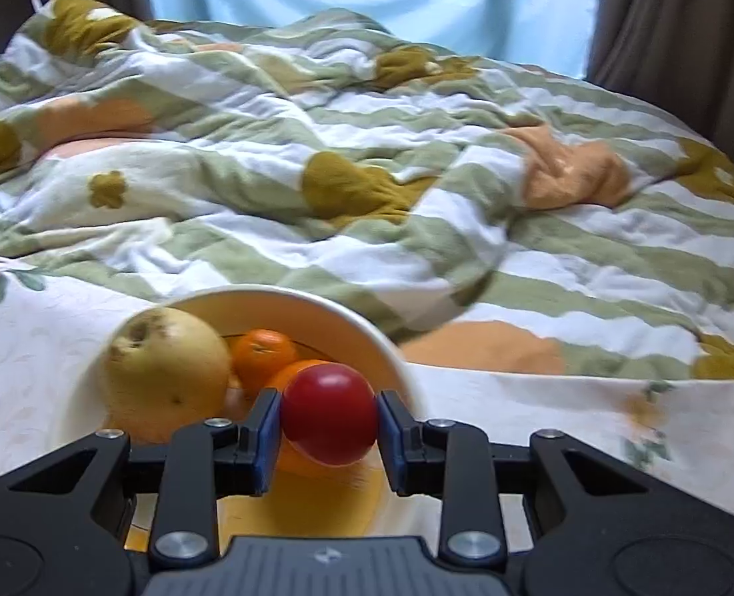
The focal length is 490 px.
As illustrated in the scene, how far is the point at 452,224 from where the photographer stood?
56.3cm

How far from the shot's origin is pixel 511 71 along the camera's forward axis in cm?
96.3

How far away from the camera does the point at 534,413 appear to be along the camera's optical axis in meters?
0.28

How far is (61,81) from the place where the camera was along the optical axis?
809mm

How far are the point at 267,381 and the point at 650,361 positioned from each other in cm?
39.9

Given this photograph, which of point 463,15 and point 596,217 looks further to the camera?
point 463,15

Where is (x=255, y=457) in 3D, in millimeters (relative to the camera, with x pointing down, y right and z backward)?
(33, -22, -96)

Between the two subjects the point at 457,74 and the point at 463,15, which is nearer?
the point at 457,74

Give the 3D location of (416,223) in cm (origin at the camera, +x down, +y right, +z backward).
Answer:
(-8.3, 5.5, -54.8)

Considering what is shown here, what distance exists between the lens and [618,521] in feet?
0.20

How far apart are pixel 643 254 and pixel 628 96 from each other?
0.57m

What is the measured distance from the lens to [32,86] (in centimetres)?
80.4

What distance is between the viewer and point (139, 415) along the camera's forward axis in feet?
0.71

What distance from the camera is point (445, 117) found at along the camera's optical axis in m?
0.82

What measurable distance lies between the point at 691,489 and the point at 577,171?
57.5 cm

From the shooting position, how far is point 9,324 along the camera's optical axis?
30.0 centimetres

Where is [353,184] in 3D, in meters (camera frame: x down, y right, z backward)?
(-0.147, -0.017, -0.632)

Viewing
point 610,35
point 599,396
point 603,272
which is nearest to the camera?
point 599,396

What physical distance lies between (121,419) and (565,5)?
1365 millimetres

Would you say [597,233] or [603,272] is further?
[597,233]

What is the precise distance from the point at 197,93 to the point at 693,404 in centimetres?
82.7

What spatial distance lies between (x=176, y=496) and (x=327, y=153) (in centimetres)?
63.1

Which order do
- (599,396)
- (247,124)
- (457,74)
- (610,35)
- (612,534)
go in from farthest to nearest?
(610,35)
(457,74)
(247,124)
(599,396)
(612,534)
